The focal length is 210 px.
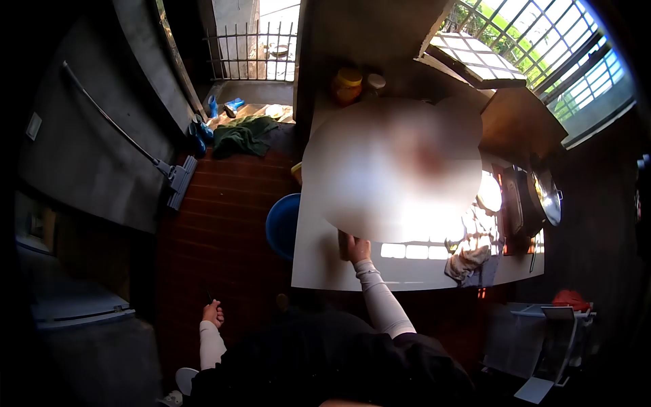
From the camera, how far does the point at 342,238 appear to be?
1.918 ft

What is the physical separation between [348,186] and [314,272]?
0.955 ft

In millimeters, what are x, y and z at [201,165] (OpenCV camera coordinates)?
(-964, -304, 1268)

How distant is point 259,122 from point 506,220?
1751 mm

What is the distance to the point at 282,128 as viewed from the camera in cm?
149.9

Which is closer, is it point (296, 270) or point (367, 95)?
point (296, 270)

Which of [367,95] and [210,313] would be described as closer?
[210,313]

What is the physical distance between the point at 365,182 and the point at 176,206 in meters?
1.296

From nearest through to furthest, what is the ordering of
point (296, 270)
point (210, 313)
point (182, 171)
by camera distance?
1. point (210, 313)
2. point (296, 270)
3. point (182, 171)

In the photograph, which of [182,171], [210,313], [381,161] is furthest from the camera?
[182,171]

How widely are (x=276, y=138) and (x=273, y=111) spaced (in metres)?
0.379

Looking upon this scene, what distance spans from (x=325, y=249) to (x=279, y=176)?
2.791 ft

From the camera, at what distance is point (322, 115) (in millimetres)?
759

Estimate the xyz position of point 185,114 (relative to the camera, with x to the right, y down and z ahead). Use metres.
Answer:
(-1.103, -0.686, 1.126)

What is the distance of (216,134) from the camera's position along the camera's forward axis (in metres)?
1.334

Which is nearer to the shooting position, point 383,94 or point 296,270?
point 296,270

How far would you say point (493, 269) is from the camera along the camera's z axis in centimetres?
72.5

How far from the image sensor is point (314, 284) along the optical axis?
0.581m

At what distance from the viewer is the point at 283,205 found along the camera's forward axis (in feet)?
3.011

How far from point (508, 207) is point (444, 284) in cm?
58.5

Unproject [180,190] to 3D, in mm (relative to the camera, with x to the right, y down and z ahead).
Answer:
(-1062, -119, 1141)

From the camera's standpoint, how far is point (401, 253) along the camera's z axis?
27.48 inches

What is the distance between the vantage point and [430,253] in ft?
2.357
